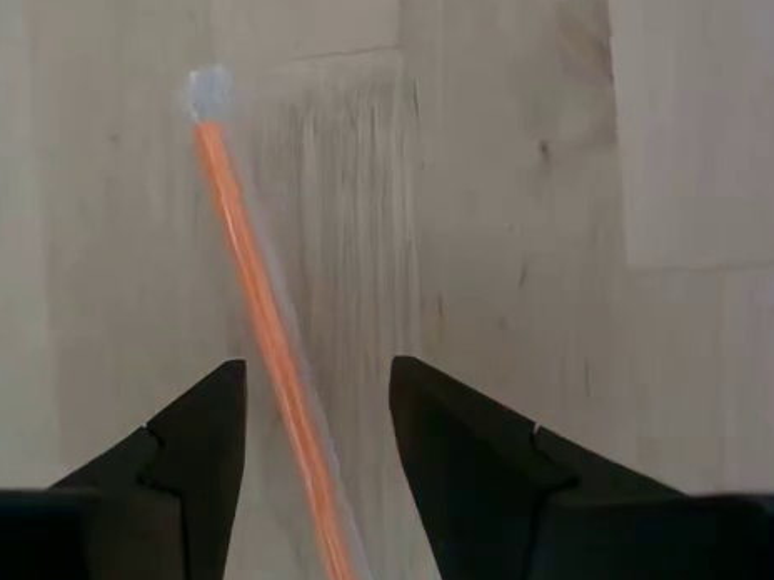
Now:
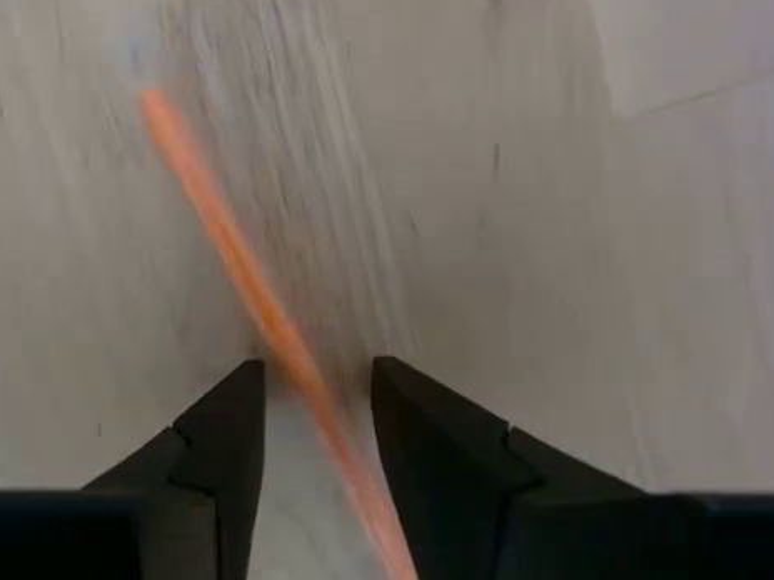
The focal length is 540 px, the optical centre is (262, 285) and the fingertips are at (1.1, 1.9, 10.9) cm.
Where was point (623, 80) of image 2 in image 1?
[640, 241]
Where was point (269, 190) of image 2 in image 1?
[333, 252]
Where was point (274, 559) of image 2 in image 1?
[255, 562]
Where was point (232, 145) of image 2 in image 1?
[313, 215]
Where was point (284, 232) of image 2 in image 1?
[337, 285]
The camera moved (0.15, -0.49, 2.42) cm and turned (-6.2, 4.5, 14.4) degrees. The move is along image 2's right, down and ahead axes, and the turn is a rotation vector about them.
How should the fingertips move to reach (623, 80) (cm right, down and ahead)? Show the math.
In image 1: (640, 241)
Lens distortion: small
With the camera's turn undone = (640, 241) rotated by (6.2, -4.5, -14.4) degrees = (559, 100)
Parallax in x = 559 - 623 = -64 px
Pixels from centre = 559 - 262 = 297 px
Depth = (focal length · move right - pixels from centre · move ahead) / parallax = (540 · 0.15 - 297 · 2.42) / (-64) = (81 - 718.74) / (-64) = -637.74 / (-64) = 10.0 cm
Right of the camera = (x - centre x) · depth / focal length = (623 - 262) · 10.0 / 540 = 6.7 cm
Down from the camera = (y - centre y) · depth / focal length = (80 - 285) · 10.0 / 540 = -3.8 cm
From the fingertips = (right, down, depth) - fingertips = (6.7, -3.8, 10.0) - (1.1, 1.9, 10.9) = (5.6, -5.7, -0.9) cm
Would the fingertips close on that exact spot? no
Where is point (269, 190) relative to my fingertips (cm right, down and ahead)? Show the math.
In image 1: (333, 252)
Lens distortion: small
With the camera's turn undone = (333, 252) rotated by (6.2, -4.5, -14.4) degrees = (273, 182)
Parallax in y = 182 - 190 = -8 px, too small to triangulate
Depth by eye ≈ 10.0 cm
Right of the camera = (x - centre x) · depth / focal length = (269 - 262) · 10.0 / 540 = 0.1 cm
Down from the camera = (y - centre y) · depth / focal length = (190 - 285) · 10.0 / 540 = -1.8 cm
From the fingertips = (right, down, depth) - fingertips = (0.1, -1.8, 10.0) - (1.1, 1.9, 10.9) = (-1.0, -3.7, -0.9) cm
Would the fingertips close on that exact spot? no
